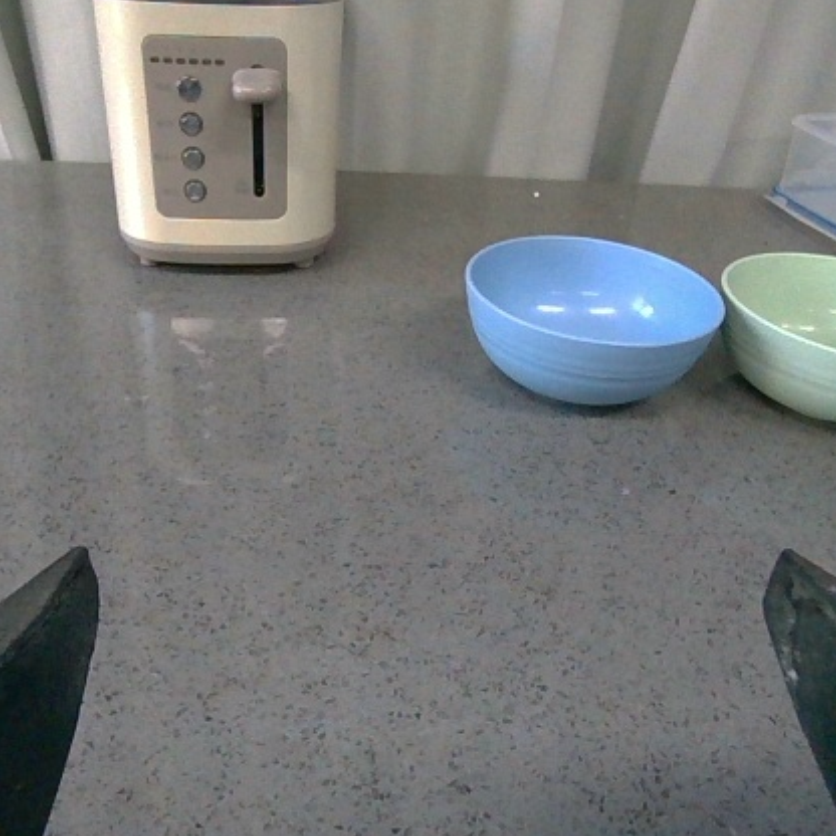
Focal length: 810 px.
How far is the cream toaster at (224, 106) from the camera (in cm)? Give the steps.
Physical size ≈ 14.5 cm
Edge pixels: (105, 105), (339, 108)
Size in pixels = √((339 - 105)² + (108 - 105)²) = 234 px
Distance = focal length · physical size / size in pixels = 810 · 14.5 / 234 = 50.2 cm
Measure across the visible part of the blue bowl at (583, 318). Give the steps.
Physical size ≈ 11.6 cm
Edge pixels: (469, 297), (705, 345)
Size in pixels = √((705 - 469)² + (345 - 297)²) = 241 px
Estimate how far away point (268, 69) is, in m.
0.476
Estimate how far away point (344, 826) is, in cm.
23.4
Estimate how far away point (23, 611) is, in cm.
8.4
